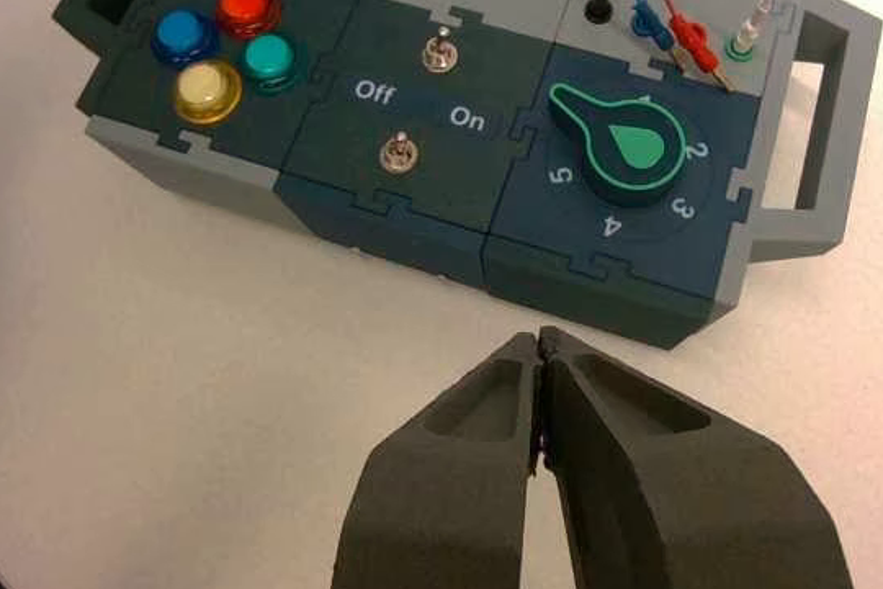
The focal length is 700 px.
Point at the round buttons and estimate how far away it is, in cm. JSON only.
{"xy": [246, 7], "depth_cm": 32.8}
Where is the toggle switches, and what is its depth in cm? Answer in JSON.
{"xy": [442, 54], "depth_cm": 32.8}
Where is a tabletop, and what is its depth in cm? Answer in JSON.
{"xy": [219, 380], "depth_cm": 37.2}
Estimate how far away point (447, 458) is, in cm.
8.2
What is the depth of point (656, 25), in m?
0.320
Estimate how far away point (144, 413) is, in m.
0.368
